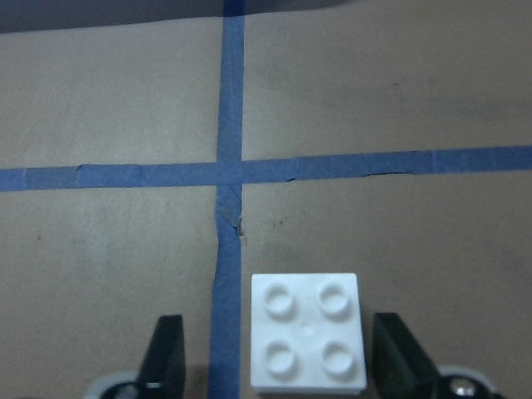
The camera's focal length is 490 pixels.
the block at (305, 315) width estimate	0.031 metres
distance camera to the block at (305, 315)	0.144 metres
